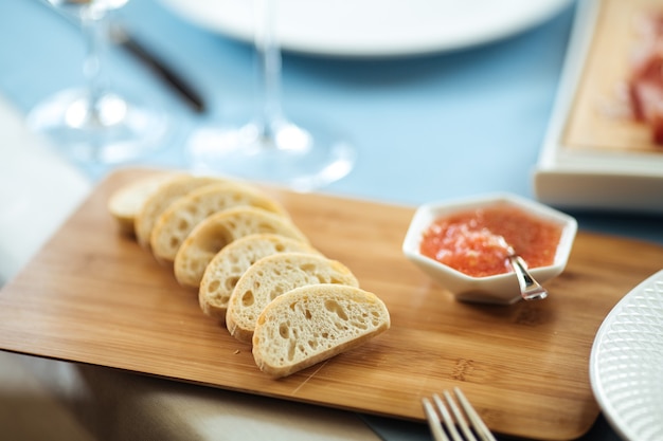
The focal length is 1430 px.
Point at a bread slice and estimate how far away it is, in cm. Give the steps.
Pixel: (225, 236)
Edges: (174, 262), (282, 216)
Apparent span = sqrt((282 - 174)^2 + (262 - 216)^2) = 117 px
Physical span ≈ 6.1 cm
Distance from the camera = focal length * physical span / apparent span = 1430 * 6.1 / 117 = 74.6 cm
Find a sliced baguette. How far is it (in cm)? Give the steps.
Pixel: (200, 210)
Edges: (150, 236), (256, 189)
Apparent span = sqrt((256 - 150)^2 + (236 - 189)^2) = 116 px
Physical span ≈ 6.2 cm
Distance from the camera = focal length * physical span / apparent span = 1430 * 6.2 / 116 = 76.4 cm
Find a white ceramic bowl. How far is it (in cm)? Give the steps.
Pixel: (496, 282)
Edges: (402, 251), (572, 244)
Apparent span = sqrt((572 - 402)^2 + (251 - 244)^2) = 170 px
Physical span ≈ 8.5 cm
Distance from the camera = focal length * physical span / apparent span = 1430 * 8.5 / 170 = 71.5 cm
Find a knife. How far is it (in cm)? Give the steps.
Pixel: (157, 67)
Edges: (110, 25), (204, 108)
Apparent span = sqrt((204 - 110)^2 + (108 - 25)^2) = 125 px
Physical span ≈ 8.7 cm
Distance from the camera = focal length * physical span / apparent span = 1430 * 8.7 / 125 = 99.5 cm
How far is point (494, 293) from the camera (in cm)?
70.9
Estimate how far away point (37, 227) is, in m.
0.829
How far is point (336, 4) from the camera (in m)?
1.028
